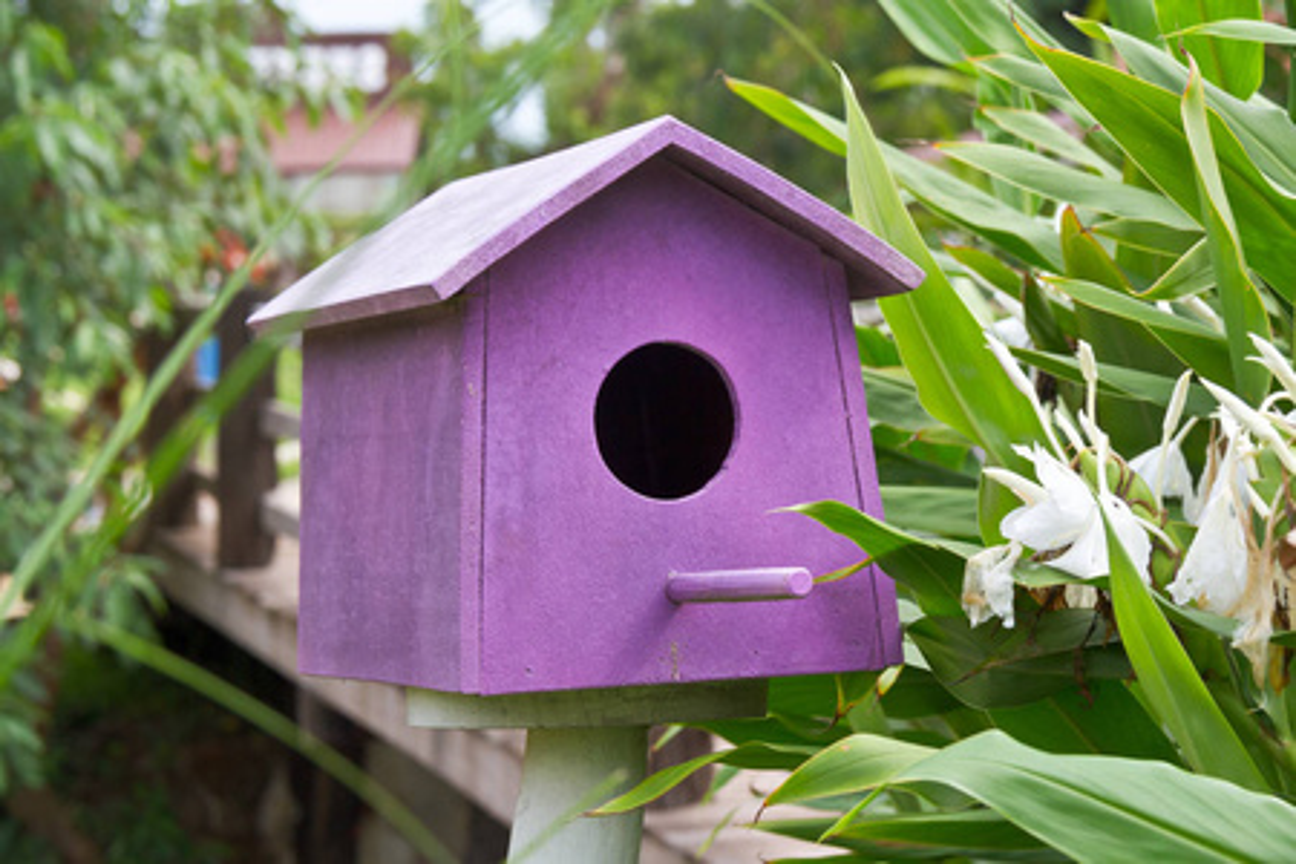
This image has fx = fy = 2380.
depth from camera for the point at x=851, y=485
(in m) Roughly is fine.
0.98
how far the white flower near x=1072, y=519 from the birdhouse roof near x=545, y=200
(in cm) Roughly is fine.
23
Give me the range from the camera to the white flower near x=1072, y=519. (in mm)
844
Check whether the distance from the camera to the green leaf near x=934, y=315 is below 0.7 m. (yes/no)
no
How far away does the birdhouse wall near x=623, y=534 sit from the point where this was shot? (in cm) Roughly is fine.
93
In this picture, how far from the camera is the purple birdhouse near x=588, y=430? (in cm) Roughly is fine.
94
